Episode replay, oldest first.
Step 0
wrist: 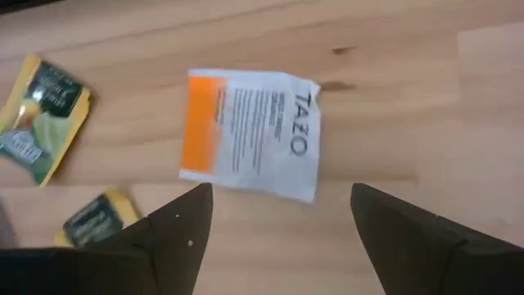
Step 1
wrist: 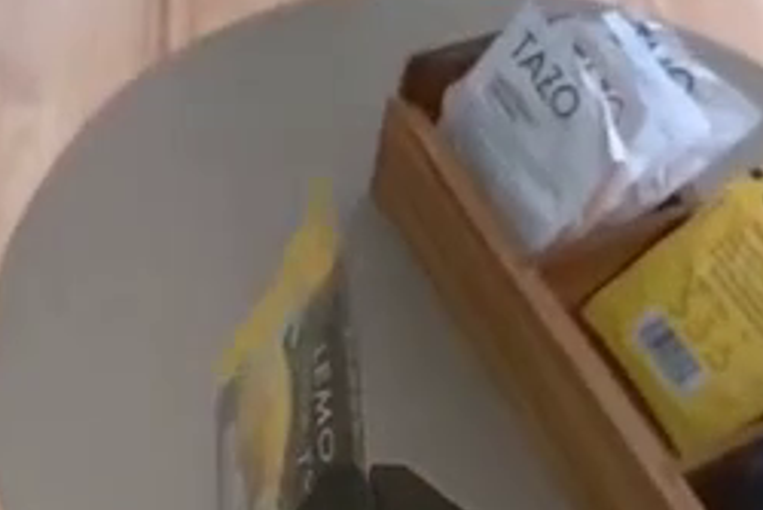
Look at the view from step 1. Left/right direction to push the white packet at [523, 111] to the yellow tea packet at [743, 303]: right.
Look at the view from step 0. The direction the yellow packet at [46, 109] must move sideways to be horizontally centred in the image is right.
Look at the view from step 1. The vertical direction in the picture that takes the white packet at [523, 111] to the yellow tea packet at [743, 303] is down.
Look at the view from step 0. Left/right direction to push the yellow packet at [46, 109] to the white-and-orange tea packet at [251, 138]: right.
